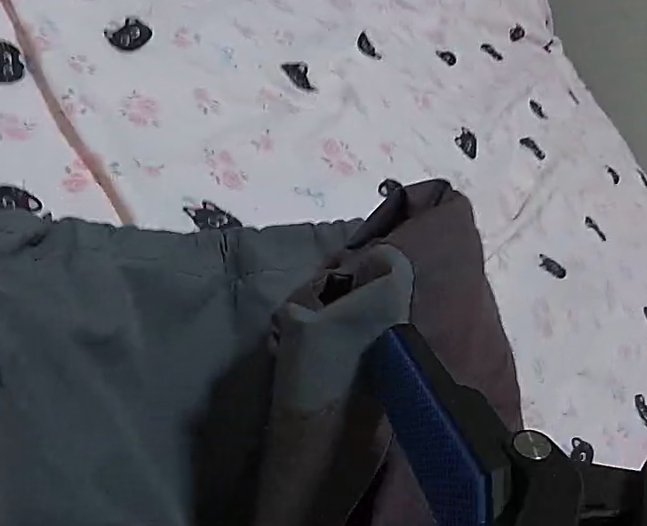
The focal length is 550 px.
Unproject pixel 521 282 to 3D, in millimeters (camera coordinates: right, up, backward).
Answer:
(147, -18, -386)

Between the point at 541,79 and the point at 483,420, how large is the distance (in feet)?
2.361

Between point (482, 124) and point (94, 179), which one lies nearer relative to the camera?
point (94, 179)

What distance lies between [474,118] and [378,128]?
0.518 ft

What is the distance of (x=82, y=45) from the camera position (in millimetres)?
295

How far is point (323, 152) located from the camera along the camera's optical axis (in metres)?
0.346

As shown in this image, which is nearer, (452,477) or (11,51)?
(452,477)

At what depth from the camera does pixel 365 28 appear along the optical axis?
1.606 ft

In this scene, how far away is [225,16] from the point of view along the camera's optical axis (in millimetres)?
387

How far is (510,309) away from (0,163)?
321mm

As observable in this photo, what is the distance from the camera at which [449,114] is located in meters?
0.477

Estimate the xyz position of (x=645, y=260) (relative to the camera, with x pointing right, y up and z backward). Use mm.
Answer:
(379, -11, -557)

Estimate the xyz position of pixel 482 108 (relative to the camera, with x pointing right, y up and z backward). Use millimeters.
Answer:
(168, 149, -531)

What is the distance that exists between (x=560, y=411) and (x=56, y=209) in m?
0.325

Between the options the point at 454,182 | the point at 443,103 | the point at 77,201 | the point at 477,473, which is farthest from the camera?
the point at 443,103

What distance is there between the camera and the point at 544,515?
0.065m

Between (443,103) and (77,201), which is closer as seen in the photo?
(77,201)

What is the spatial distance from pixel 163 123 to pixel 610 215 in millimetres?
504

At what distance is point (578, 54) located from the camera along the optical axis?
1.661 meters

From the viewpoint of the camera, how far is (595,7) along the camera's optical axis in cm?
158.2

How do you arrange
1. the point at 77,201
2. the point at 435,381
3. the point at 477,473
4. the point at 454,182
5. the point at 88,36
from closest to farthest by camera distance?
1. the point at 477,473
2. the point at 435,381
3. the point at 77,201
4. the point at 88,36
5. the point at 454,182

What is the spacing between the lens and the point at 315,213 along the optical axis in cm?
31.1

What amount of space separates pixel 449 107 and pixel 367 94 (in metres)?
0.109
